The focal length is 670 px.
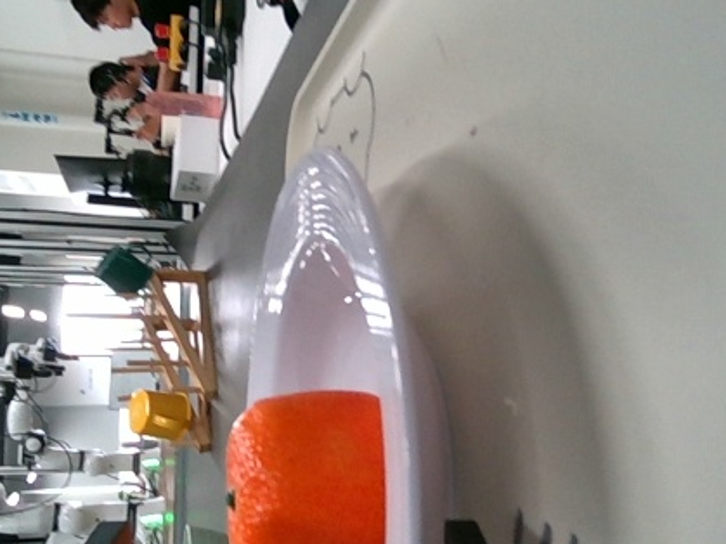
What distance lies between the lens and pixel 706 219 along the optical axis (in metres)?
0.112

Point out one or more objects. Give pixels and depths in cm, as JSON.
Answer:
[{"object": "plate", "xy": [331, 297], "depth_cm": 27.7}, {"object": "orange", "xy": [309, 494], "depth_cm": 18.1}]

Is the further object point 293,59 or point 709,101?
point 293,59

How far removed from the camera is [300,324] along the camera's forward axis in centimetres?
29.0

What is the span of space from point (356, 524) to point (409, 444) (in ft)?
0.195

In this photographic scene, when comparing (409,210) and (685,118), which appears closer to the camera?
(685,118)

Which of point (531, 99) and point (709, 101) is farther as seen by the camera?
point (531, 99)

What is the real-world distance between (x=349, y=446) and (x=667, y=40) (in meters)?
0.124

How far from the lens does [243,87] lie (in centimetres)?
81.3

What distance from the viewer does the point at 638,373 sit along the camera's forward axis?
0.402 ft

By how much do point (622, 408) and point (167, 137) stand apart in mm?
1216

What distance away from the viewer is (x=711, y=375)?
0.107 metres

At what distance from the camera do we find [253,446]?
0.194 meters

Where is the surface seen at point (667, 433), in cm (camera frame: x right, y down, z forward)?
(5.1, 2.7, 11.4)

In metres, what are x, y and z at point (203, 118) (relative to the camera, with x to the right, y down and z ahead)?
(-0.262, -0.249, 1.098)

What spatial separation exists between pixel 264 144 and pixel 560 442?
1.625 ft

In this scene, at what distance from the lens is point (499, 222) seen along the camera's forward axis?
17.4 centimetres

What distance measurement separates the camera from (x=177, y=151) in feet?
3.734
